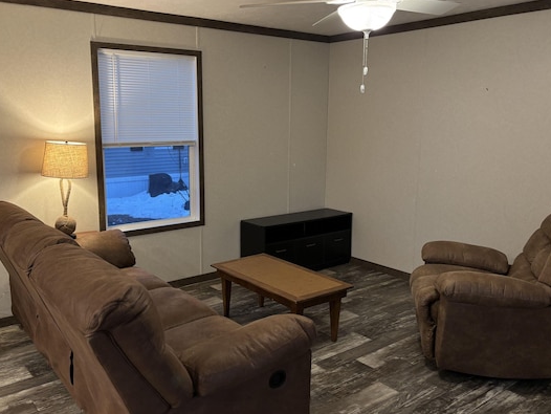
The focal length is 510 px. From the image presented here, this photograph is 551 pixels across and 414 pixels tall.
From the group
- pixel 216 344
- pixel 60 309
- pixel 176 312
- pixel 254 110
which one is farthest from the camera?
pixel 254 110

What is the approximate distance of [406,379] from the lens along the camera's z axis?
10.3 feet

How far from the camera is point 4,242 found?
2.35 metres

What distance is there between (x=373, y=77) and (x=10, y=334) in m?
3.91

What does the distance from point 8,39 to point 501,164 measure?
3.90 meters

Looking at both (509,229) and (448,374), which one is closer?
(448,374)

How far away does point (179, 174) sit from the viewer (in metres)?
4.71

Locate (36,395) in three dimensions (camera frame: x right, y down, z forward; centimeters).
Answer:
(-136, 107, 286)

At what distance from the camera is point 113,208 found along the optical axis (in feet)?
14.4

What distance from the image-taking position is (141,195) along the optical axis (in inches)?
181

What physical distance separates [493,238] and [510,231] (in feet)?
0.52

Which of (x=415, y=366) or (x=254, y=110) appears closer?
(x=415, y=366)

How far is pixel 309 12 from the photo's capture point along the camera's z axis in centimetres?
415

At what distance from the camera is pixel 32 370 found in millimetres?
3143

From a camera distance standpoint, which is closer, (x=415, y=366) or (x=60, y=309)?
(x=60, y=309)

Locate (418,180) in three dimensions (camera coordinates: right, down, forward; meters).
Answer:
(1.34, -0.25, 4.80)

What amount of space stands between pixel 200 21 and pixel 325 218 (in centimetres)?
227

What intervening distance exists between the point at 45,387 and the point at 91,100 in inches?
84.8

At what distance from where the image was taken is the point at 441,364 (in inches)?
123

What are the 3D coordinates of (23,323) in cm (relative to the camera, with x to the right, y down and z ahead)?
(-174, 80, 347)

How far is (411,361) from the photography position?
337 centimetres

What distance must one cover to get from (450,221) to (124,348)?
3.68 metres

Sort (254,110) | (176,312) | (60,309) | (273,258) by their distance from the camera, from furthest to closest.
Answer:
(254,110), (273,258), (176,312), (60,309)
